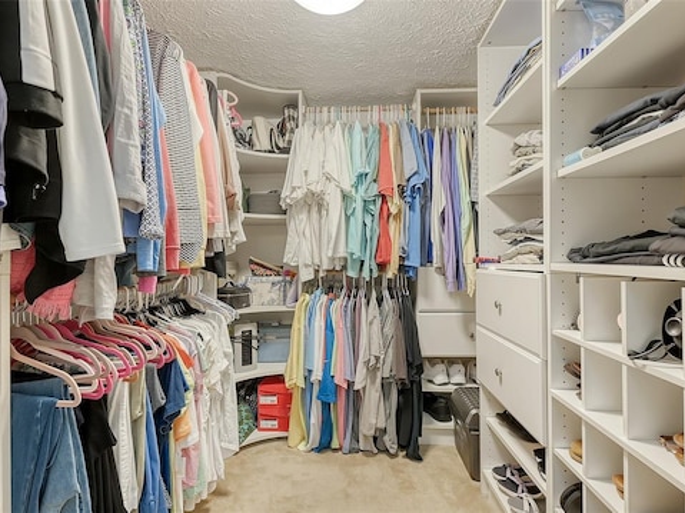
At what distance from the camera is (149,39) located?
4.14ft

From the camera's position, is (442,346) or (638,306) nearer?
(638,306)

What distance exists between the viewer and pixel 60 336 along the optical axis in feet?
3.68

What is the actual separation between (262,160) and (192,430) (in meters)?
1.59

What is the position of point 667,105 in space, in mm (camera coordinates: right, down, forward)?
(729, -341, 949)

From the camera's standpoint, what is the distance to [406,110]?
8.59ft

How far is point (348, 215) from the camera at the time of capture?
237cm

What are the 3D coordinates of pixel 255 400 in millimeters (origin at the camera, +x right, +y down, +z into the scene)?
(-550, 904, 2574)

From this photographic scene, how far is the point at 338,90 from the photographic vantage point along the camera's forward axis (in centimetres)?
256

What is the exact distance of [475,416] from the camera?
6.85 feet

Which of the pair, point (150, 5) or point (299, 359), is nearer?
point (150, 5)

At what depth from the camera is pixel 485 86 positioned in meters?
2.03

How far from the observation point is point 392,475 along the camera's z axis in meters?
2.14

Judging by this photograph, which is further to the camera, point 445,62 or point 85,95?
point 445,62

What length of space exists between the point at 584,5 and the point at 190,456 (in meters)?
1.98

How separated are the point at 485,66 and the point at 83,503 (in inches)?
88.7

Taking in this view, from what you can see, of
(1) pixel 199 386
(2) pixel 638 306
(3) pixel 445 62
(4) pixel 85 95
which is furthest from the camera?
(3) pixel 445 62

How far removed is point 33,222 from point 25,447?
1.64 feet

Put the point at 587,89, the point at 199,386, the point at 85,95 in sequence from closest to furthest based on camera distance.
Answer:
the point at 85,95 < the point at 587,89 < the point at 199,386

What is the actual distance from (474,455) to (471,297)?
831mm

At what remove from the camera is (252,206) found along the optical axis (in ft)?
8.35

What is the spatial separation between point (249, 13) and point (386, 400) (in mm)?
2099

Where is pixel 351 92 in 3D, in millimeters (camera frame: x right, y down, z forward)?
(50, -1026, 2578)
